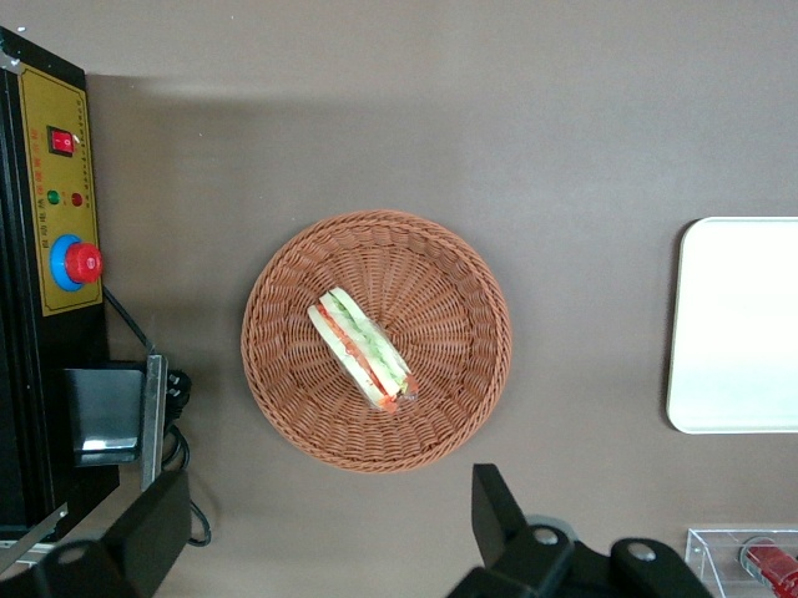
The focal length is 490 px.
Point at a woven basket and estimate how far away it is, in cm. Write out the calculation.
Location: (412, 273)
Opposite edges: (242, 341), (510, 341)
Apparent span = 510 - 242 = 268 px
True span ≈ 29.2 cm
Distance from the camera = focal length * true span / apparent span = 490 * 29.2 / 268 = 53.4 cm
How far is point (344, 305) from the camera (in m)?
0.527
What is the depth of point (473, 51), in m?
0.536
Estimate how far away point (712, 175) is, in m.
0.559
